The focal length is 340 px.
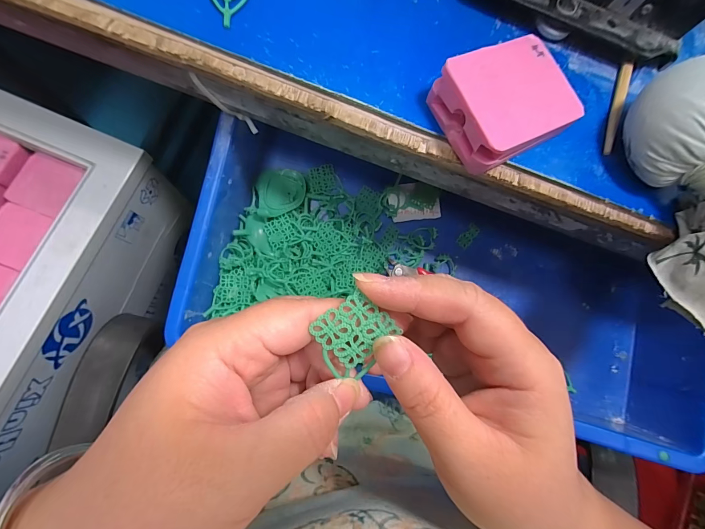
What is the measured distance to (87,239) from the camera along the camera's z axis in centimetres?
31.8

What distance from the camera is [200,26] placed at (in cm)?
19.6

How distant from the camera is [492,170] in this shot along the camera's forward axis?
206 millimetres

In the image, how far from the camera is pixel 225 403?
10.9cm

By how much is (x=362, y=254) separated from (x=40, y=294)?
0.960 ft

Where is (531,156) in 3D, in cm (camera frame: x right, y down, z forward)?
(10.8, -6.5, 20.4)

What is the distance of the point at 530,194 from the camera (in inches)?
8.25

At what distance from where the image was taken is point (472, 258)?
0.34 metres

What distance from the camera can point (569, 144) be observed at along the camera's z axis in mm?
209

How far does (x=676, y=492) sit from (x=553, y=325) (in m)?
0.36

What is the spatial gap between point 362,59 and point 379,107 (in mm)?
33

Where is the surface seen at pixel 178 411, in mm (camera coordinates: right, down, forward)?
(-52, 44, 100)

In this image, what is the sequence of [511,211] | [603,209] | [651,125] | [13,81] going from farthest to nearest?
1. [13,81]
2. [511,211]
3. [603,209]
4. [651,125]

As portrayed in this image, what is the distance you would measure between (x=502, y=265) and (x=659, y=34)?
0.20 m

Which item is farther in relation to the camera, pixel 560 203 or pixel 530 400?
pixel 560 203

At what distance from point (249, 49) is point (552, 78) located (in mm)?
175

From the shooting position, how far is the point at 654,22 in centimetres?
20.7

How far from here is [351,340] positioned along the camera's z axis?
0.421ft

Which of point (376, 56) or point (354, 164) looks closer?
point (376, 56)

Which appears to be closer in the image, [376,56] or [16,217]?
[376,56]

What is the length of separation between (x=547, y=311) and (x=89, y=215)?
45.3 centimetres

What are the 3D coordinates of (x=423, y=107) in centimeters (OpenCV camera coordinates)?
(4.2, -9.4, 20.3)

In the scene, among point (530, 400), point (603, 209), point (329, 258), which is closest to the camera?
point (530, 400)
